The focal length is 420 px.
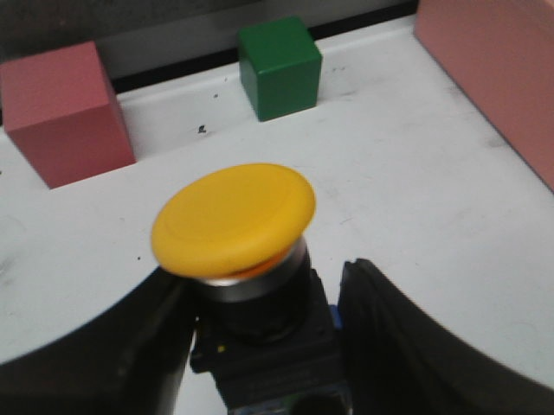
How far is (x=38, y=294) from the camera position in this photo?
0.255 metres

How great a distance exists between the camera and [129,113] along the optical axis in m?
0.332

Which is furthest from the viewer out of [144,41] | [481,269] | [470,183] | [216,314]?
[144,41]

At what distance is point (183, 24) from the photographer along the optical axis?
1.037 feet

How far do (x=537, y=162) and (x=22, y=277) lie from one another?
0.340 m

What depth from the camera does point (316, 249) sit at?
0.270 m

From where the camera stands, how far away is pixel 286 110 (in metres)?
0.327

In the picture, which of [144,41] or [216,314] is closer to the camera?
[216,314]

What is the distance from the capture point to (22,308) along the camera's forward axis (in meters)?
0.250

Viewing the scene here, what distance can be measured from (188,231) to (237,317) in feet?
0.077

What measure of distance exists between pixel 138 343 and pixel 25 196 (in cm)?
26.6

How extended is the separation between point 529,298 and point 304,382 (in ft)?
0.665

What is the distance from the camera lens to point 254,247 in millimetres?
90

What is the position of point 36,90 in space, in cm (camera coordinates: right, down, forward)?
(-14.8, -6.0, 26.3)

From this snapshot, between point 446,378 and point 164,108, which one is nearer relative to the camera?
point 446,378

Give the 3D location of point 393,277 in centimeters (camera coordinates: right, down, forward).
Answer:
(7.0, 5.5, 25.9)

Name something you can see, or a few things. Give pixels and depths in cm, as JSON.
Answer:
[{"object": "button", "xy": [235, 217], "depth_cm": 9.6}]

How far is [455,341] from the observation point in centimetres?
7.9
